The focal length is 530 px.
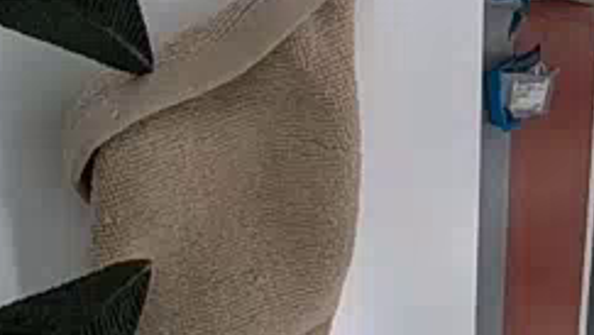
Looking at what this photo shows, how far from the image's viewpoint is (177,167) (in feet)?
0.69

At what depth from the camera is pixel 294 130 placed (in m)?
0.22

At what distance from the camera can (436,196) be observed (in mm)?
373

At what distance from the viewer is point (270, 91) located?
22.0 cm

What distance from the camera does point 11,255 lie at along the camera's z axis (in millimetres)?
210

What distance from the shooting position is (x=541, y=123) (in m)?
2.16

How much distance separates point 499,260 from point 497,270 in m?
0.04

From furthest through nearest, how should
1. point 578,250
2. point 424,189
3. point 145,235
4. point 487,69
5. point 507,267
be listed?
1. point 578,250
2. point 507,267
3. point 487,69
4. point 424,189
5. point 145,235

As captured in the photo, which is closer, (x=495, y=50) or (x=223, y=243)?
(x=223, y=243)

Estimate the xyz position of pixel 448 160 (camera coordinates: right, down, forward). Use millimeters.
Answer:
(111, -5, 377)

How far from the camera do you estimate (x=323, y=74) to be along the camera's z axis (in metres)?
0.22

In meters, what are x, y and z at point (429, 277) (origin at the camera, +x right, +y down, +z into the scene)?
(0.097, 0.080, 0.380)

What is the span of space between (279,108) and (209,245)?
64 mm

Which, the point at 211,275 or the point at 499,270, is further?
the point at 499,270

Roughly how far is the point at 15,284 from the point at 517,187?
212.9 cm

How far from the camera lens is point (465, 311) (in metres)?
0.41

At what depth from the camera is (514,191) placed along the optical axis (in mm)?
2071

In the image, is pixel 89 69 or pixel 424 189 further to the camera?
pixel 424 189

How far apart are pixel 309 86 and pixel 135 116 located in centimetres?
6.9

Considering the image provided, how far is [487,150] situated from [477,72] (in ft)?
5.34

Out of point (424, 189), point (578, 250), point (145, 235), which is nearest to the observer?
point (145, 235)

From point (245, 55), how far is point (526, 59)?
1.88 m

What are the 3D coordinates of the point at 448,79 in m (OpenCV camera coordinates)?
(0.108, -0.062, 0.367)
